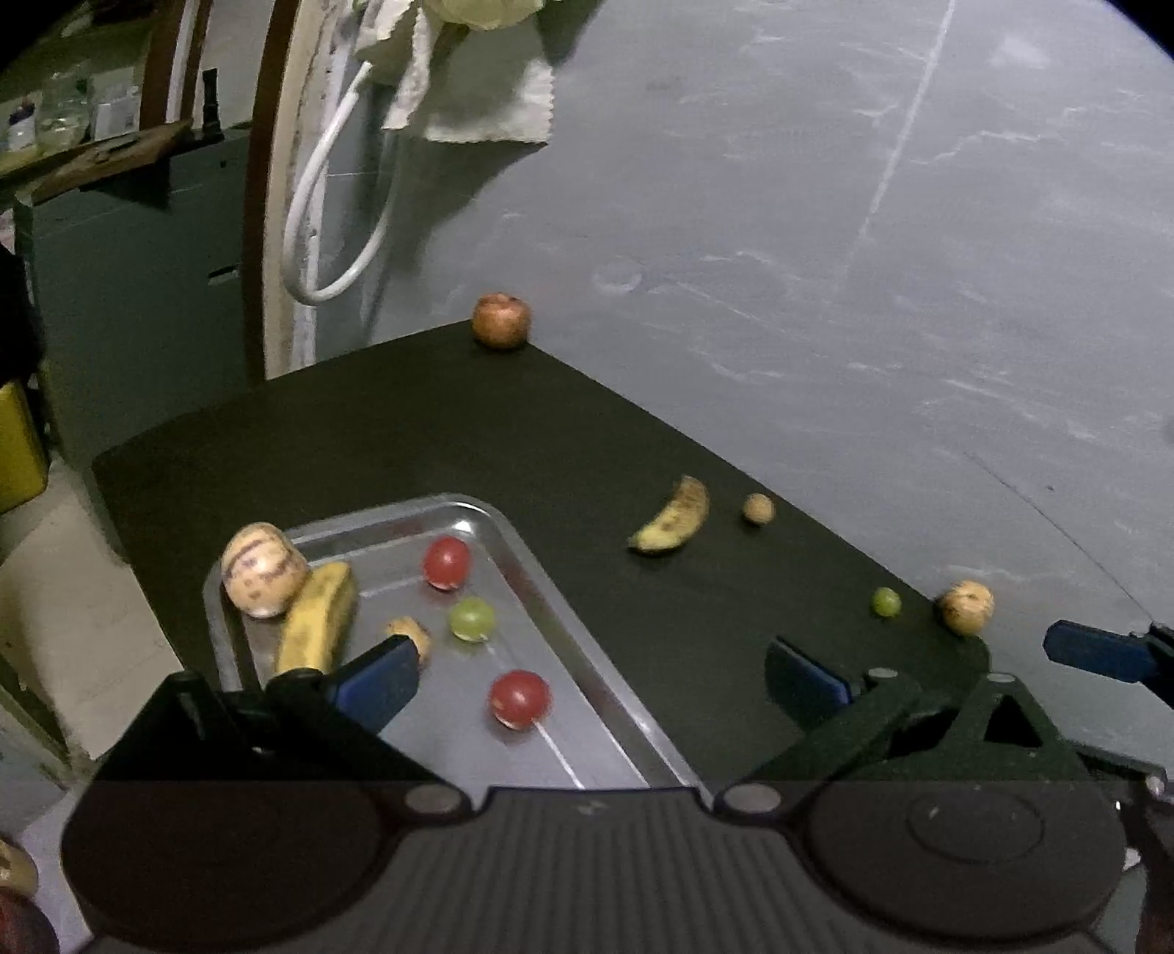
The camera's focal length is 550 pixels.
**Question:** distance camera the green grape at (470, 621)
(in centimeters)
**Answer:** Approx. 29.7 cm.

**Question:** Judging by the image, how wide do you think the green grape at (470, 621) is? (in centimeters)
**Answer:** Approx. 2.6 cm.

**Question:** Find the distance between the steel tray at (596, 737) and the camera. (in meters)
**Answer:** Approx. 0.284 m.

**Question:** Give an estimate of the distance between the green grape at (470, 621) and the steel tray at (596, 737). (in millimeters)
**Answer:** Approx. 96 mm.

